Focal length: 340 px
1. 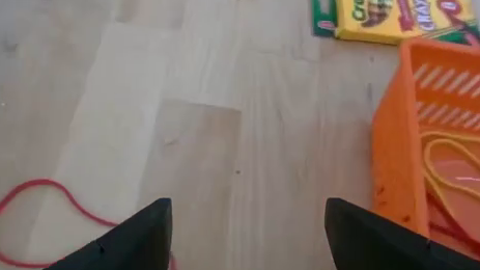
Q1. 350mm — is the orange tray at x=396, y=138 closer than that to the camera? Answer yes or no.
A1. yes

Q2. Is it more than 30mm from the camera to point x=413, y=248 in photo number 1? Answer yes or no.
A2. yes

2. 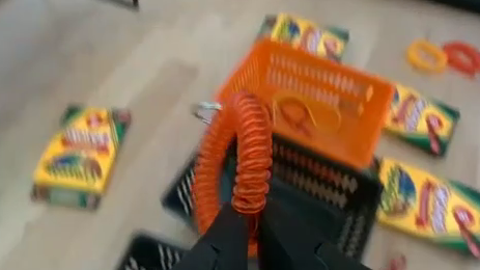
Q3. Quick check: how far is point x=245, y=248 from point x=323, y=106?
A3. approx. 347mm

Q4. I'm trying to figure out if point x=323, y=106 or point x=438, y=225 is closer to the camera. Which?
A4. point x=438, y=225

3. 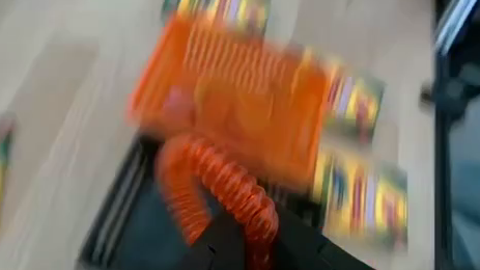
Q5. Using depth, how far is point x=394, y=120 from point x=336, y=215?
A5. approx. 144mm

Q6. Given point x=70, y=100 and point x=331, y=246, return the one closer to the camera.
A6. point x=331, y=246

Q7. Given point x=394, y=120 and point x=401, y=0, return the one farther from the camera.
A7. point x=401, y=0

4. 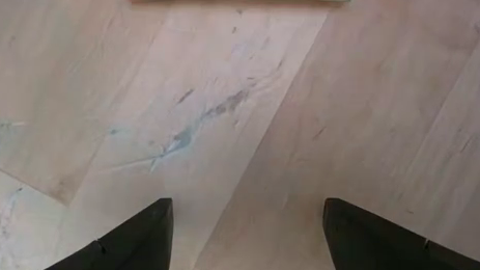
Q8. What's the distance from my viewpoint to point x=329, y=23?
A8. approx. 111mm

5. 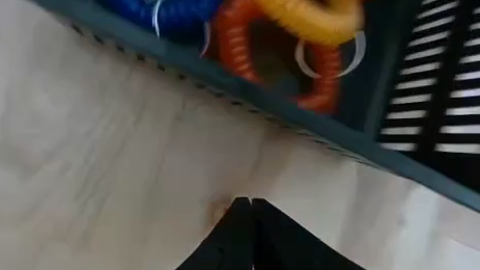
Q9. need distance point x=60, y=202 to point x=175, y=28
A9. approx. 72mm

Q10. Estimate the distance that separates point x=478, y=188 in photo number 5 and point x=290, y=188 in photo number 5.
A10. approx. 62mm

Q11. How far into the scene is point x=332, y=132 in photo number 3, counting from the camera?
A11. approx. 357mm

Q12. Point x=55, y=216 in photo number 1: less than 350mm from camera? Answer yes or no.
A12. yes

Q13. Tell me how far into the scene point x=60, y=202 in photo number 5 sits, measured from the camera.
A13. approx. 111mm

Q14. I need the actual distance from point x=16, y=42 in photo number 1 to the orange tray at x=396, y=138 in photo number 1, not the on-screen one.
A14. approx. 226mm

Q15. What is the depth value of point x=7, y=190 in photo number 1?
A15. approx. 165mm

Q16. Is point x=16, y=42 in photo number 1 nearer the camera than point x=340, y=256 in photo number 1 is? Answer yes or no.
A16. no

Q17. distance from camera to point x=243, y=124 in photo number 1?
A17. approx. 201mm

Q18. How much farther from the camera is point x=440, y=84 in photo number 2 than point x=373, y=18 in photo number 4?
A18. 330mm

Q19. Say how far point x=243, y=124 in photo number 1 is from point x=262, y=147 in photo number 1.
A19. approx. 19mm

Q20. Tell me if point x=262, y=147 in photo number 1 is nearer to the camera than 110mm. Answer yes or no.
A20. no

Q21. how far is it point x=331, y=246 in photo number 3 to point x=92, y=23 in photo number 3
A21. approx. 341mm

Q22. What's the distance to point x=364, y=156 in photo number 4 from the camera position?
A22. approx. 111mm

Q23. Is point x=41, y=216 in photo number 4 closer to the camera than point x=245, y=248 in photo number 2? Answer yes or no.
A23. no

